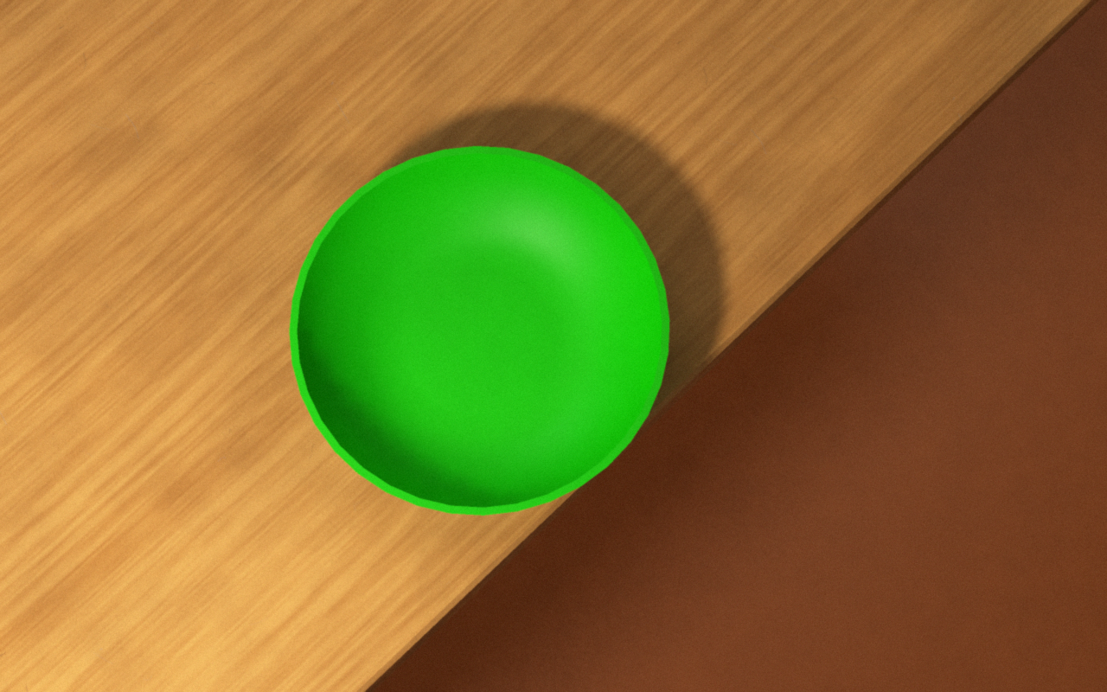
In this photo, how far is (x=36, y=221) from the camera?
0.700 meters

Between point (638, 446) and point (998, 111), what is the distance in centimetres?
46.5

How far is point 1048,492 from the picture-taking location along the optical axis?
1.518 m

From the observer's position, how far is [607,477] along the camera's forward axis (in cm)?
151.7

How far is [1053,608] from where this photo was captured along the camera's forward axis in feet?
4.904

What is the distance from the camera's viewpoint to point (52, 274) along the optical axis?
0.695 m

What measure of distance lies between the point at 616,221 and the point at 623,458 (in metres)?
0.862

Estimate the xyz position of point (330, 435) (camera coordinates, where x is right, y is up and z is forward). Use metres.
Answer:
(-0.084, -0.034, 0.649)

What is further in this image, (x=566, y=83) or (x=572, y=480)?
(x=566, y=83)

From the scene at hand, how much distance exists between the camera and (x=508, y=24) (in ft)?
2.369

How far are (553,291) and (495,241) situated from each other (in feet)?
0.102

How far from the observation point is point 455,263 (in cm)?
69.4

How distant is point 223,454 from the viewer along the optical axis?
0.679m

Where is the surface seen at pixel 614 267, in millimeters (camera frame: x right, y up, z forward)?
(24, 31, 680)

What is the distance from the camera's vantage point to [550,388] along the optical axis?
682mm

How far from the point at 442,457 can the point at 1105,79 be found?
1.132 metres

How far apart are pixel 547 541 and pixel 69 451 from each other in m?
0.856

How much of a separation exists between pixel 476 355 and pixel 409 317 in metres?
0.031

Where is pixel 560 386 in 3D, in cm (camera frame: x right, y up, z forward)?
(0.3, -1.6, 68.3)
